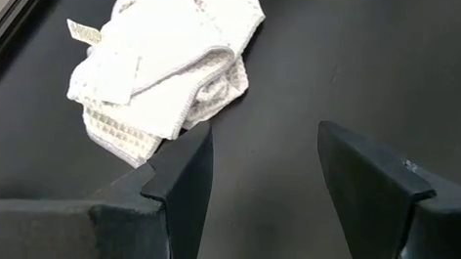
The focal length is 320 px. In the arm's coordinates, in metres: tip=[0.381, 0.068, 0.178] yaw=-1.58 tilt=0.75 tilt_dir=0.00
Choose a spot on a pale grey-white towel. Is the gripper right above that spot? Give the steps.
Pale grey-white towel: at (167, 54)
Going straight down, the gripper lands at: (253, 190)
Error right in the image ≈ -0.074 m
Error up in the image ≈ 0.109 m
Image right, in the arm's axes = (cos(yaw), sin(yaw)) = (cos(-1.58), sin(-1.58)) = (-0.009, -1.000)
Image up, in the arm's axes = (-sin(yaw), cos(yaw)) = (1.000, -0.009)
Move = error right × image right + error up × image up = -0.074 × (-0.009, -1.000) + 0.109 × (1.000, -0.009) = (0.110, 0.073) m
Target = tip + move = (0.381, 0.068) + (0.110, 0.073) = (0.491, 0.141) m
Length of the move = √(0.110² + 0.073²) = 0.132 m
Lined up (within 0.02 m)? 0.132 ≥ 0.02, so no
